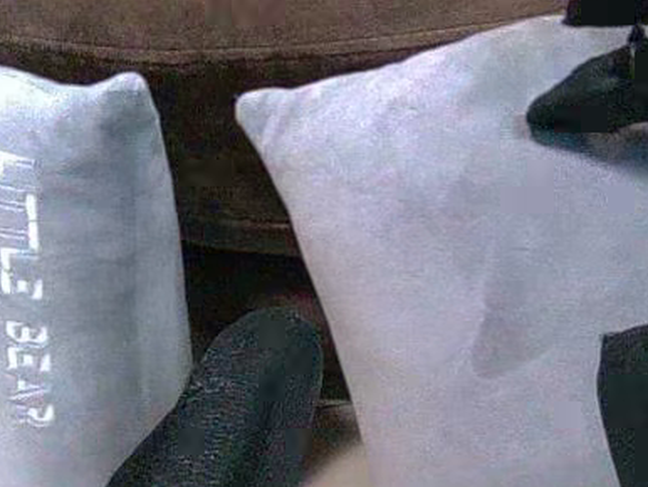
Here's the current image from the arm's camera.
Operator: Measure the surface at (430,328) to the surface at (333,190), straight line. Use cm. Answer in a sentence.
Robot: A string stretched from the surface at (430,328) to the surface at (333,190) would measure 8.1 cm.
Operator: Figure out whether the surface at (64,125) or the surface at (598,204) is nearer the camera. Answer in a sentence.
Robot: Checking the surface at (598,204) against the surface at (64,125), the one with less depth is the surface at (598,204).
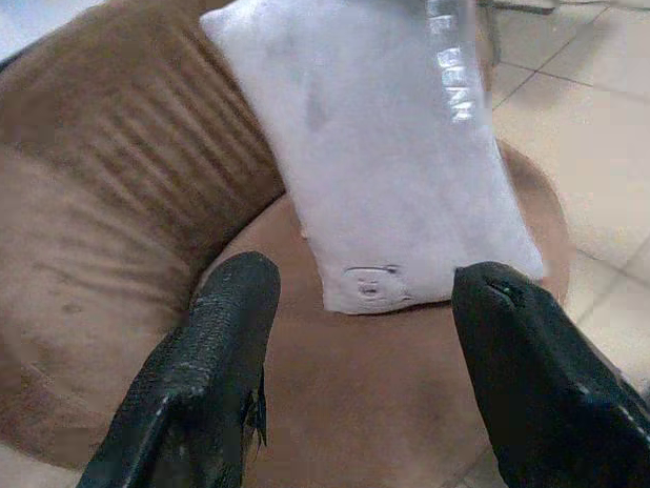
Operator: Measure the surface at (530,180) to the surface at (371,387), straight line. Use cm. Answer in a sentence.
Robot: A string stretched from the surface at (530,180) to the surface at (371,387) would measure 42.1 cm.
Operator: Figure out whether the surface at (245,298) or the surface at (371,387) is nearer the camera. Answer in a sentence.
Robot: Checking the surface at (371,387) against the surface at (245,298), the one with less depth is the surface at (245,298).
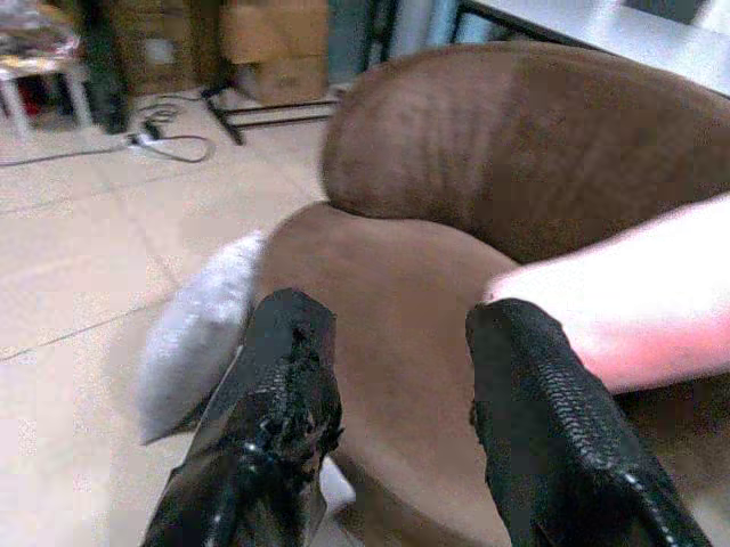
Operator: Measure the surface at (227,353) to the surface at (569,35), straight line. Use cm. Answer in a sentence.
Robot: A string stretched from the surface at (227,353) to the surface at (569,35) would measure 93.4 cm.
Operator: Figure out whether the surface at (569,35) or the surface at (667,95) is nearer the camera. Answer in a sentence.
Robot: Checking the surface at (667,95) against the surface at (569,35), the one with less depth is the surface at (667,95).
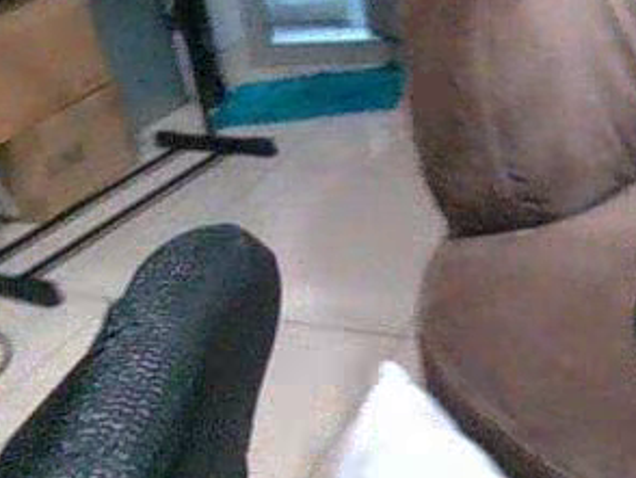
Operator: Measure the surface at (583,7) to the surface at (193,355), straight line. Use cm. Answer in a sentence.
Robot: A string stretched from the surface at (583,7) to the surface at (193,355) would measure 76.5 cm.
Operator: Figure out whether the surface at (567,87) or the surface at (412,453) is nearer the camera. Answer in a sentence.
Robot: Checking the surface at (412,453) against the surface at (567,87), the one with less depth is the surface at (412,453).
